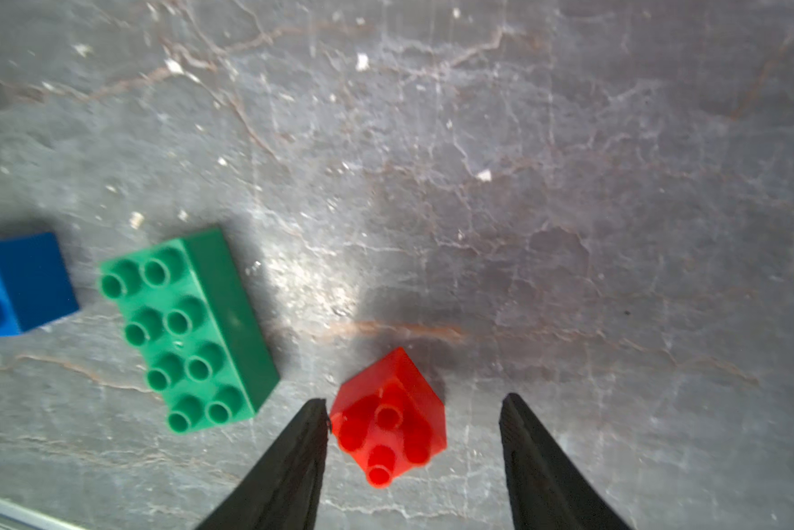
**Compute the lateral displacement of the small red brick at column 390, row 419 from the center of the fingertips.**
left: 8mm

**What about the dark green brick at column 190, row 330, within 200mm of the jaw tips?**
yes

